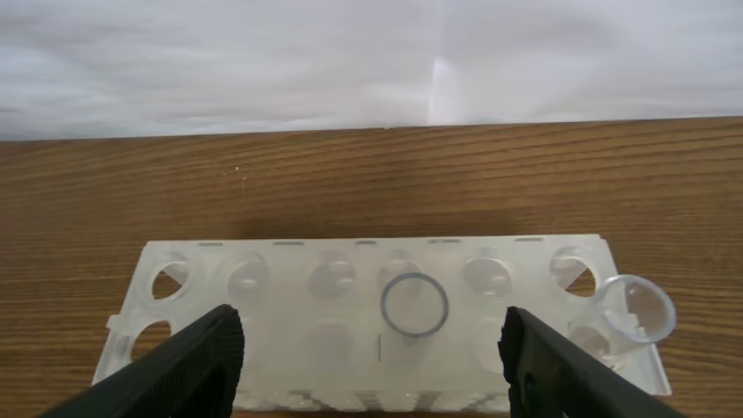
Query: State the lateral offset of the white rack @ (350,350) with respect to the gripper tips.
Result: Left by 0.9cm.
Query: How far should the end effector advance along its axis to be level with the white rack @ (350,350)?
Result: 1.5cm.
